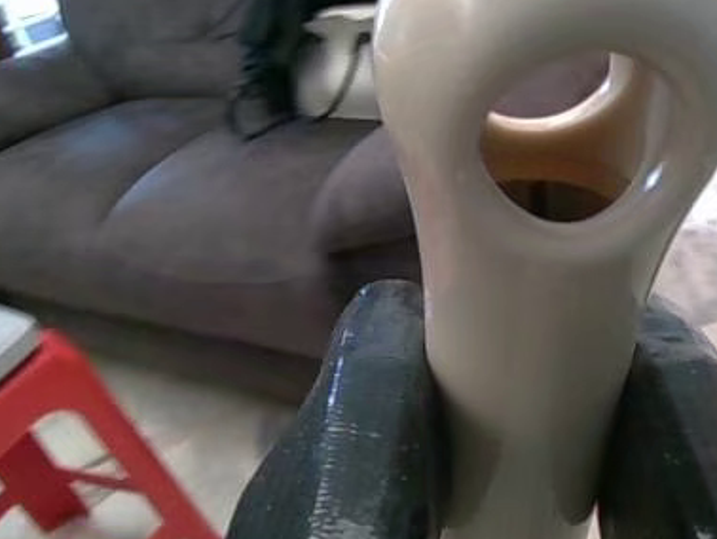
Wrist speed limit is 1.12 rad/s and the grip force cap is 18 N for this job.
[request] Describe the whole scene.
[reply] Two dark gripper fingers hold a glossy, pale object with a rounded hole near its top. Behind it is a grey-brown sofa with a white item and something dark resting on it. Part of a red frame with openings in it is at the lower left, above a pale floor.
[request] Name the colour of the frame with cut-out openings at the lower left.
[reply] The frame at the lower left is red.
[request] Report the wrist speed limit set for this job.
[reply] The wrist speed limit is 1.12 rad/s.
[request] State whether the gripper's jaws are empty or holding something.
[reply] The jaws are holding something between them.
[request] camera-to-pixel column 336, row 107 minus camera-to-pixel column 562, row 452? Measure in inches. Digits only.
[reply] 45.5
